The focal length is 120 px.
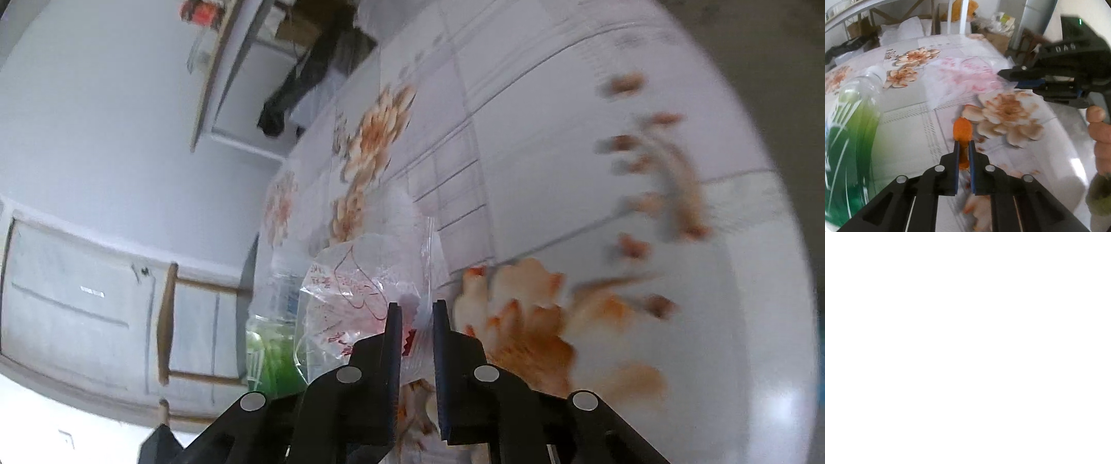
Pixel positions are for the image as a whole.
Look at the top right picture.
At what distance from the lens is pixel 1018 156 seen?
0.139 m

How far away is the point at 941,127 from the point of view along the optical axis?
0.492 ft

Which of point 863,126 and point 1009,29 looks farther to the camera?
point 1009,29

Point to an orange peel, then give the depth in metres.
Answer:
[962, 132], 0.122 metres

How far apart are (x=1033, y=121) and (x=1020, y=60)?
1454 mm

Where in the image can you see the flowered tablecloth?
[906,132]

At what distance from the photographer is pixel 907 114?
154 mm

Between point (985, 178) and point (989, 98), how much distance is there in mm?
139

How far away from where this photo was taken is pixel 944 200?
0.326 feet

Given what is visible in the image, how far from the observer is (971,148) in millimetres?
103

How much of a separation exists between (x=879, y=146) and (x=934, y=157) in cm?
7.3

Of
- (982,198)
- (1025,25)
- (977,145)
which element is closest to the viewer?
(982,198)

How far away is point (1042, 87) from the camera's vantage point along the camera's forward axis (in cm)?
14.2

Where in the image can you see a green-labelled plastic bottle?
(844, 141)

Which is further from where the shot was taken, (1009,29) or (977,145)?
(1009,29)

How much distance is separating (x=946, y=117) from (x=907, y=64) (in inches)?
6.49

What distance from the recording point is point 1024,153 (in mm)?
142

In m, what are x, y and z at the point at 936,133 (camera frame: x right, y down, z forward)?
(-0.038, 0.021, 0.144)

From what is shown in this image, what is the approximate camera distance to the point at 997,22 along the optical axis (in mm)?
1045

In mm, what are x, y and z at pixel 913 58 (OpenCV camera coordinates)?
(-125, -136, 244)
